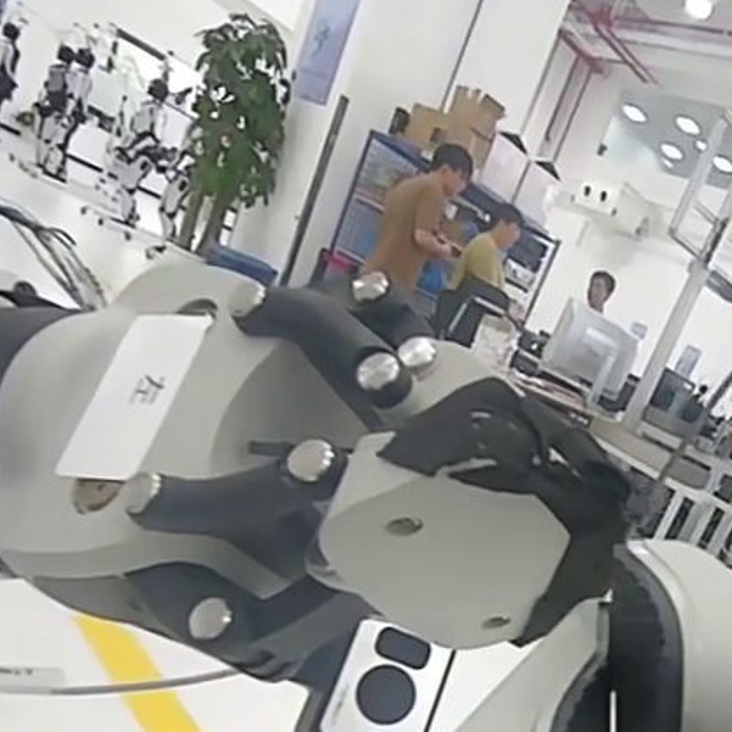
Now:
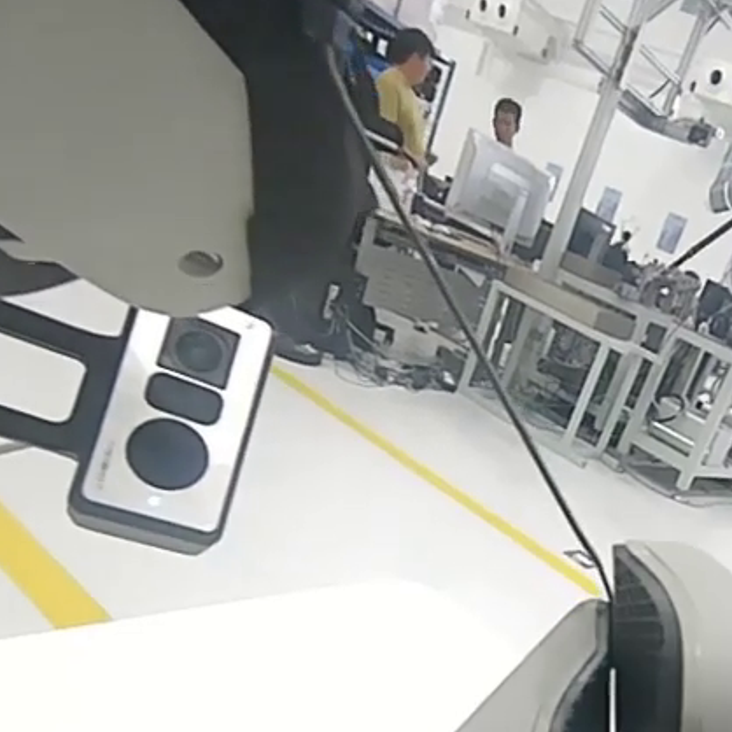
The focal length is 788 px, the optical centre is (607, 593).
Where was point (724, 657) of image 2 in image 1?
moved
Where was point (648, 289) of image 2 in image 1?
[724, 443]
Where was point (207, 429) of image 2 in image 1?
[416, 672]
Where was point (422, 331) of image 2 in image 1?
hidden
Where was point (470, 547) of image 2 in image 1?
hidden
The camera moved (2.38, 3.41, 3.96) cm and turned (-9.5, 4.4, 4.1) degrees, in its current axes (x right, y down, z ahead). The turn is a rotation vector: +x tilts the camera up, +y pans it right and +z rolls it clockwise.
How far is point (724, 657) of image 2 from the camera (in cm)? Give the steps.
Match in image 1: it moved, so can't triangulate
Estimated depth ≈ 10.0 cm
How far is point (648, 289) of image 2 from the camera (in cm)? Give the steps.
Match in image 1: (724, 443)
Lens distortion: small
Corrected for the turn = (724, 443) rotated by (9.5, -4.4, -4.1) degrees = (651, 297)
Disparity in y = 297 − 289 = 8 px, too small to triangulate
Estimated depth ≈ 426.6 cm
